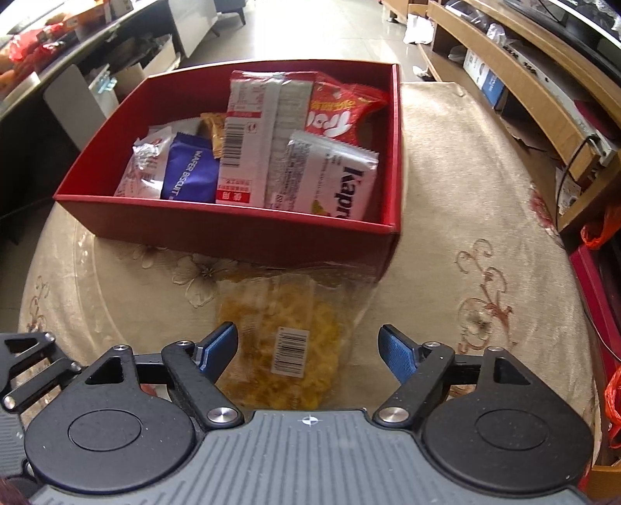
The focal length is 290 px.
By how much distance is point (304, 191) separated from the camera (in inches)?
6.71

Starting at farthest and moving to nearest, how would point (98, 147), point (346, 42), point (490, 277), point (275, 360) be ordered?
1. point (346, 42)
2. point (98, 147)
3. point (490, 277)
4. point (275, 360)

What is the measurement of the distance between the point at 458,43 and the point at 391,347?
93.7 centimetres

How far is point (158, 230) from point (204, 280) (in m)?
0.051

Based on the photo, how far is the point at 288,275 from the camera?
169 millimetres

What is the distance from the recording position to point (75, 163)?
0.191 m

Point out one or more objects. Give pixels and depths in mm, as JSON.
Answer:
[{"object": "red box", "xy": [241, 229], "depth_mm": 162}, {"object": "silver bag", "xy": [330, 175], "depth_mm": 167}, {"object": "tablecloth", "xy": [484, 194], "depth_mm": 219}, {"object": "tall white packet", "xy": [252, 136], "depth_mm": 179}, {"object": "blue wafer packet", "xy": [190, 171], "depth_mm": 229}, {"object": "red bag", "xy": [342, 113], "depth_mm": 196}]

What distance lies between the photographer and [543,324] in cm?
16.8

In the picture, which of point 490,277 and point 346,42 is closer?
point 490,277

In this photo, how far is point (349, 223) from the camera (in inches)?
5.44

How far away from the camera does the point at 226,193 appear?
0.191 m

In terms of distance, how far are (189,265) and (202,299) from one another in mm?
31

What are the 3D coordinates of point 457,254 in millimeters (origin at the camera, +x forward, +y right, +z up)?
(199, 111, 6)

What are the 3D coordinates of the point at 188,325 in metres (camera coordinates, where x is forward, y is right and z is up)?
(0.194, -0.088, -0.046)

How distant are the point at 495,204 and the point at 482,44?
0.453m

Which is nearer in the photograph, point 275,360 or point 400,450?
point 400,450

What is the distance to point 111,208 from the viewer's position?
0.557 feet

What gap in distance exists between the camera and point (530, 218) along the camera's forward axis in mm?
205
